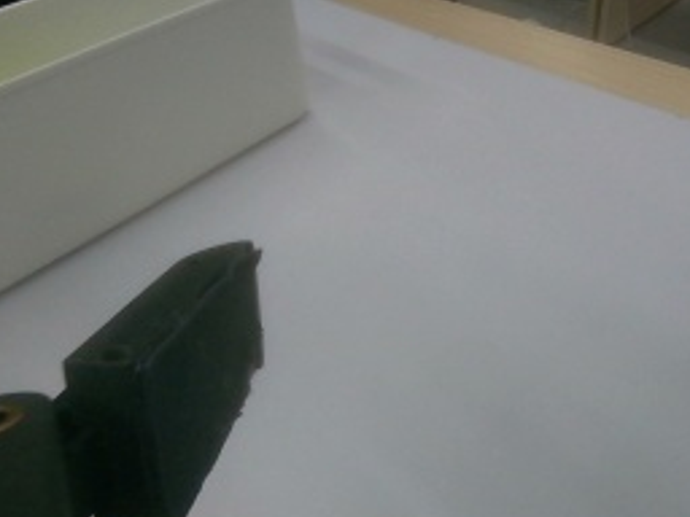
Between point 667,453 and the bin at 63,84, the greater distance from the camera belongs to the bin at 63,84.
From where the picture was taken, point 354,181 is about 34 cm away.
Of point 669,259 and point 373,499, the one with the larger depth is point 669,259.
The segment joining point 483,391 and the bin at 63,84 has a length of 23 cm.
